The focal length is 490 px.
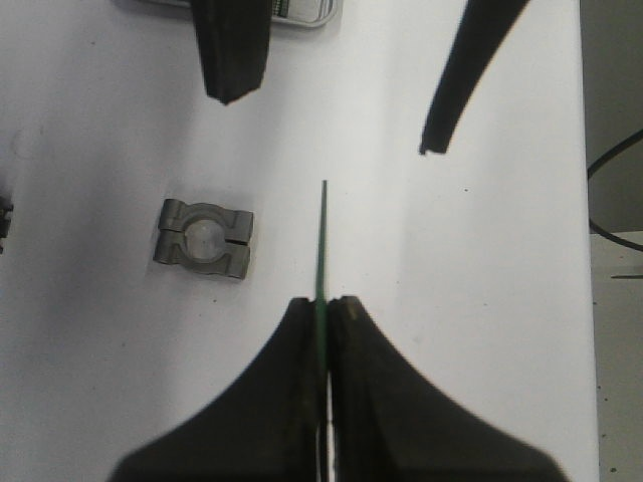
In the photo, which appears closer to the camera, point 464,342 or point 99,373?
point 99,373

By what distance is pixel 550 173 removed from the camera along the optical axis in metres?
0.325

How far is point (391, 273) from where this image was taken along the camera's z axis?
298mm

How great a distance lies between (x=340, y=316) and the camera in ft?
0.355

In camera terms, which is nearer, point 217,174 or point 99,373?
point 99,373

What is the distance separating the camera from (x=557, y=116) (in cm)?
33.6

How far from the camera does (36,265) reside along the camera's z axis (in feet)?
0.917

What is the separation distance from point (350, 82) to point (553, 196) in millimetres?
152

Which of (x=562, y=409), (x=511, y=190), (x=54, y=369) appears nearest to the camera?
(x=54, y=369)

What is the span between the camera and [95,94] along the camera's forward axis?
309 mm

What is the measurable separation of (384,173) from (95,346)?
7.71 inches

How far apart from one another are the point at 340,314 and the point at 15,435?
239 mm

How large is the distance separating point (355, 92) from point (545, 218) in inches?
5.78

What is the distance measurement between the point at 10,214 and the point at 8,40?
0.114 meters

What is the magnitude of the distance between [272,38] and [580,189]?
226 mm

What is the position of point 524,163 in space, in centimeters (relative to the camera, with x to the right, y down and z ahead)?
(13.3, -3.6, 32.5)

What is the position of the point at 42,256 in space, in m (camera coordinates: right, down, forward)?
(-0.158, 0.021, 0.281)

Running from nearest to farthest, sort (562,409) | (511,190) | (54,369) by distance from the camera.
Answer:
(54,369) < (562,409) < (511,190)

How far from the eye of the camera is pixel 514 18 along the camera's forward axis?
9.3 centimetres

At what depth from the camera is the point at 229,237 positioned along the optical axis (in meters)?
0.282

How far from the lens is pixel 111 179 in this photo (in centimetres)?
29.6

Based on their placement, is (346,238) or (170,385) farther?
(346,238)

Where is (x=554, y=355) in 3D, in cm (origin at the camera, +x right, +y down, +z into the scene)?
(13.8, 8.2, 29.5)
